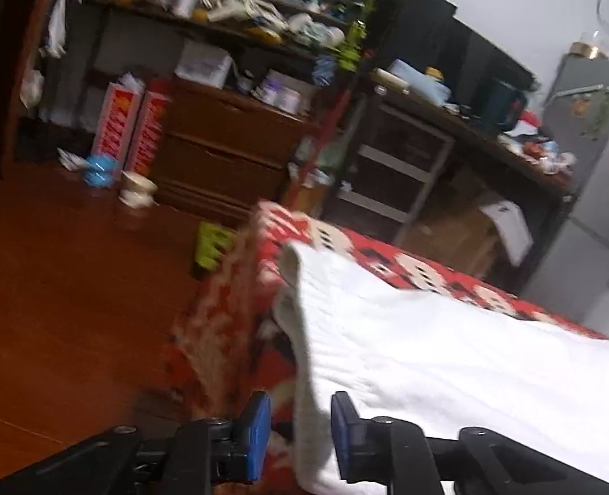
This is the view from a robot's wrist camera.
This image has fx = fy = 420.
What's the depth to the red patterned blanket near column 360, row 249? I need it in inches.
18.5 inches
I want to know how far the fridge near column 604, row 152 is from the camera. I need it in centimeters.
139.5 centimeters
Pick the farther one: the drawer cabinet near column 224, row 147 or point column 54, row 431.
the drawer cabinet near column 224, row 147
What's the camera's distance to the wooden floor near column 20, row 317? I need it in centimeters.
79.3 centimeters
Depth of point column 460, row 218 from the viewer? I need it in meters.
1.721 meters
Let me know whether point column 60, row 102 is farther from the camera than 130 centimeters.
yes
